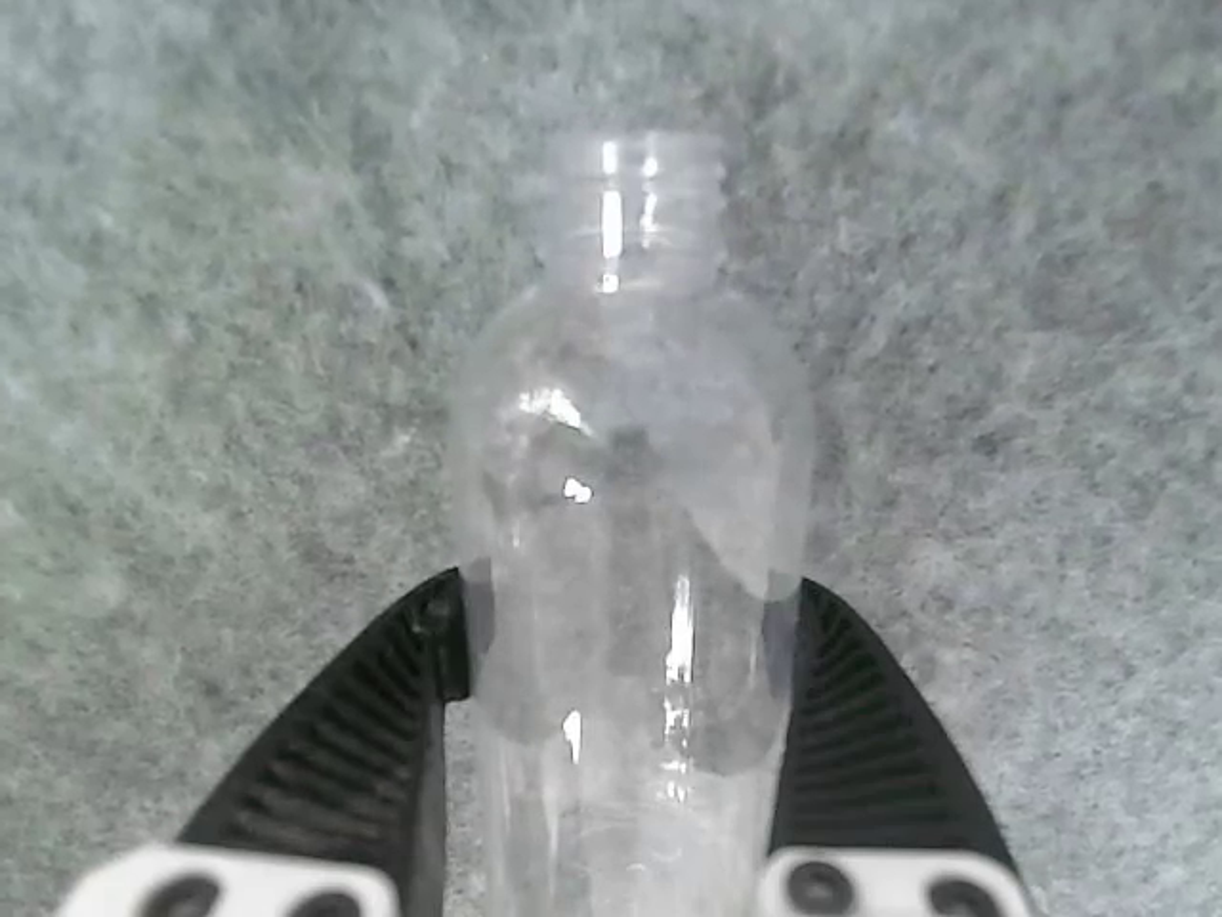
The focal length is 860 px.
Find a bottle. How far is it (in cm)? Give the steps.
Pixel: (634, 444)
Endpoints: (457, 524), (804, 524)
Span in pixels = 804 - 457 = 347 px
Actual span ~ 5.4 cm
Distance = focal length * actual span / span in pixels = 860 * 5.4 / 347 = 13.4 cm
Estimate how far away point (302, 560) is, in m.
0.138
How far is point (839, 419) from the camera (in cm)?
13.3
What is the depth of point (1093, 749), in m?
0.159
